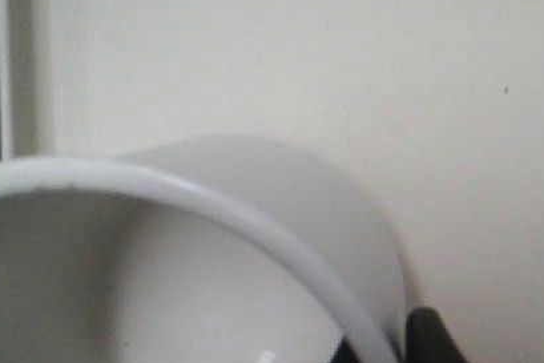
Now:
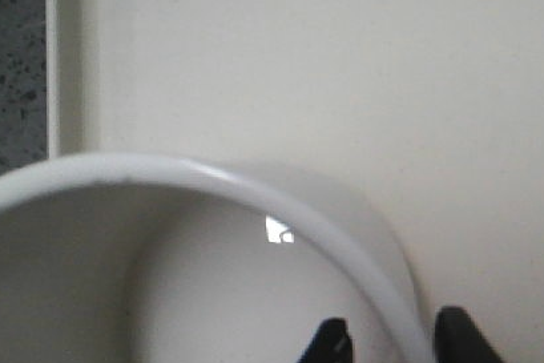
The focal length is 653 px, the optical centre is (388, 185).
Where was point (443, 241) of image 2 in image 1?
[389, 183]
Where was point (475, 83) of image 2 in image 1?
[416, 33]
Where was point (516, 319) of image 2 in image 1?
[459, 256]
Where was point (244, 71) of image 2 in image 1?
[191, 22]
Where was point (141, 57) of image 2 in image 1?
[90, 10]
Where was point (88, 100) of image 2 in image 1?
[39, 51]
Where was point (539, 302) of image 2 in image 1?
[480, 239]
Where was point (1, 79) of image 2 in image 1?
out of view
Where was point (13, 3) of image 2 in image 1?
out of view
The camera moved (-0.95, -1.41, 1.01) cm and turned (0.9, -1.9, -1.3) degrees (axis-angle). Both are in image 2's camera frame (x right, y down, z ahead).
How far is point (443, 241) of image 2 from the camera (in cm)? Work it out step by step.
Match in image 1: (389, 183)
Lens distortion: small
Without the rotation = (389, 183) rotated by (-0.9, 1.9, 1.3) degrees = (411, 194)
Shift in y = 194 - 241 = -47 px
Pixels from centre = 194 - 185 = 9 px
Depth = (focal length * move down - pixels from centre * move ahead) / shift = (653 * (-1.41) - 9 * 1.01) / (-47) = (-920.73 - 9.09) / (-47) = -929.82 / (-47) = 19.8 cm
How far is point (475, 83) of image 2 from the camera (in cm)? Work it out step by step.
Match in image 1: (416, 33)
Lens distortion: small
Without the rotation = (416, 33) rotated by (-0.9, 1.9, 1.3) degrees = (441, 44)
Shift in y = 44 - 83 = -39 px
Pixels from centre = 44 - 185 = -141 px
Depth = (focal length * move down - pixels from centre * move ahead) / shift = (653 * (-1.41) - (-141) * 1.01) / (-39) = (-920.73 - (-142.41)) / (-39) = -778.32 / (-39) = 20.0 cm
